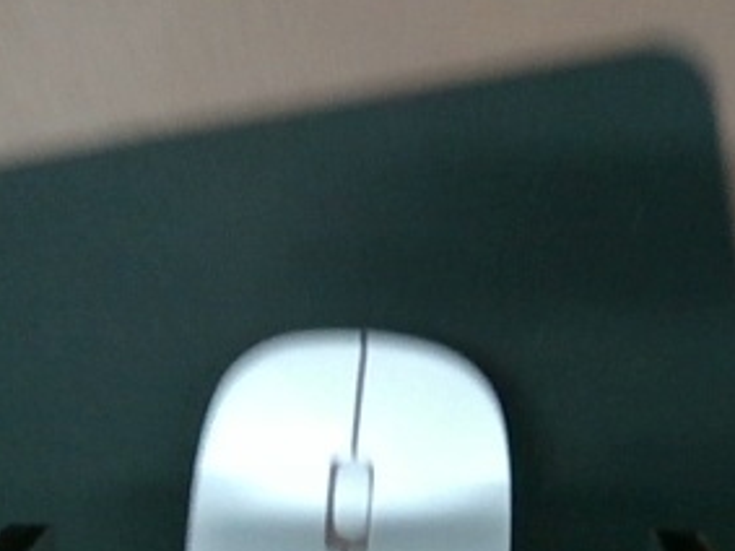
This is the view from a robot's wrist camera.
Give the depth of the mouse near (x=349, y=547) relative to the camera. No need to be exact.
19 cm.
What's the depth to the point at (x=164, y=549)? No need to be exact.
21 cm.
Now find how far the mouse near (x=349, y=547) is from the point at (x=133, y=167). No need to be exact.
8 cm.
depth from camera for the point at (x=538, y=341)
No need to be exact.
20 cm.
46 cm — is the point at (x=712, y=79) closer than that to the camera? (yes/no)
Yes.
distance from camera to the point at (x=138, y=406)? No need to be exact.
21 cm.
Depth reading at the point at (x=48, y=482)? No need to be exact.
21 cm.
